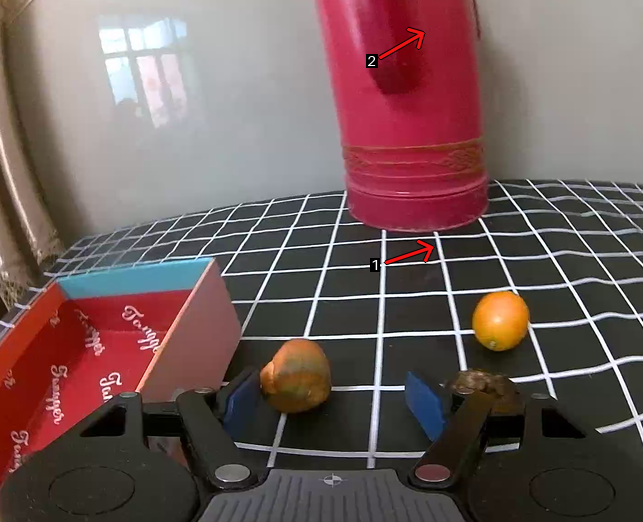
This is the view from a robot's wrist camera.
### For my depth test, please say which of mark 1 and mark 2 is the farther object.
mark 1

